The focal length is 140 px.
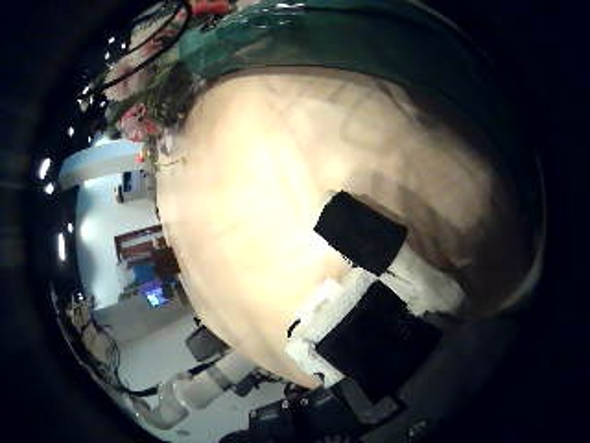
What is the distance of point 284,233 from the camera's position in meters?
0.074

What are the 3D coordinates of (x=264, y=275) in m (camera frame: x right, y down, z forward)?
(-0.018, 0.041, 0.093)

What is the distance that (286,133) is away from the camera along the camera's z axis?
61mm

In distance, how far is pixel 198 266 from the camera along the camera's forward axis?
20.6cm

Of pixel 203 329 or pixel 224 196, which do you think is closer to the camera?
pixel 224 196

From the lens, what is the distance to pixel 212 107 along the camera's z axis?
96 mm

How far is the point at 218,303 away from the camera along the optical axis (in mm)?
189

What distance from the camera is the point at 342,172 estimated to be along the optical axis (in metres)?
0.051

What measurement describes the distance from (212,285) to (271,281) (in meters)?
0.145

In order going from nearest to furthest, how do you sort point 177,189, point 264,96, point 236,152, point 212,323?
point 264,96 < point 236,152 < point 177,189 < point 212,323

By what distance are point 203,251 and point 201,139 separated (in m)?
0.137

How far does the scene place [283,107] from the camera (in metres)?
0.059

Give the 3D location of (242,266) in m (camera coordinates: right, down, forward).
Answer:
(-0.039, 0.040, 0.108)

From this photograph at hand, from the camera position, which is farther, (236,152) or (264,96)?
(236,152)

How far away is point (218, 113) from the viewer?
91mm

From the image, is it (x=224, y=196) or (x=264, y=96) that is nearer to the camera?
(x=264, y=96)

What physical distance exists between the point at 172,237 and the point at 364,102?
0.523 m

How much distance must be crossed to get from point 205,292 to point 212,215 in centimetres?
20.5

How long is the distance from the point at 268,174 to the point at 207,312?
42.2 cm

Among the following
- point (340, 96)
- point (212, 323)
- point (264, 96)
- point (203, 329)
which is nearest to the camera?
point (340, 96)

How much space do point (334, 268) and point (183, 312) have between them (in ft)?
10.152

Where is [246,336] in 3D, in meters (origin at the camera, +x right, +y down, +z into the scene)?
(-0.065, 0.177, 0.161)

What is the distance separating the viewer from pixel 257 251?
9.2 cm
